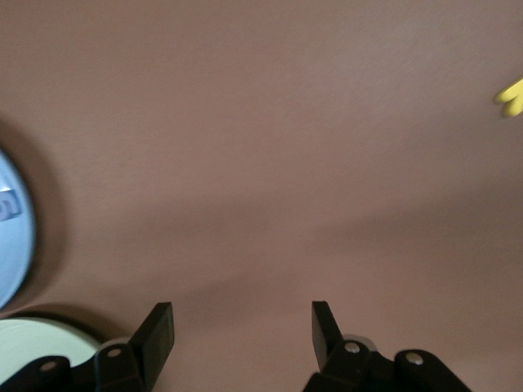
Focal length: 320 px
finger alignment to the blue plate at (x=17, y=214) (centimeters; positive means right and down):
-20.4, -3.2
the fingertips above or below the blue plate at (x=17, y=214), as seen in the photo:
below
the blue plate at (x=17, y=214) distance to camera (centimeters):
27.5
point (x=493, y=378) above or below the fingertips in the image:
below
